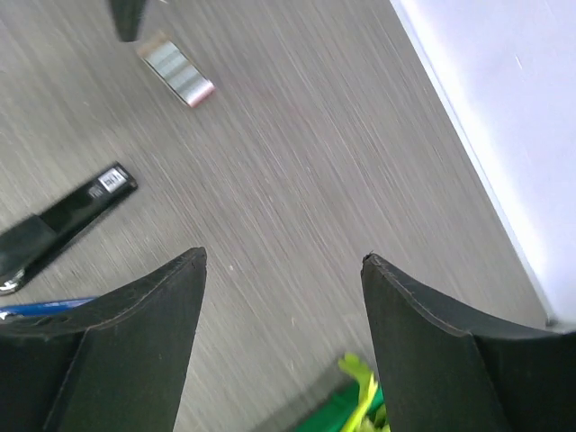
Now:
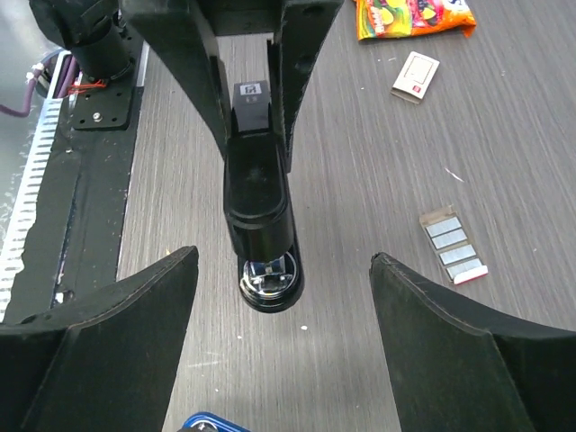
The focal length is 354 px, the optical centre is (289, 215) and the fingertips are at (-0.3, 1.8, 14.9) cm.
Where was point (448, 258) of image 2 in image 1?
[176, 83]
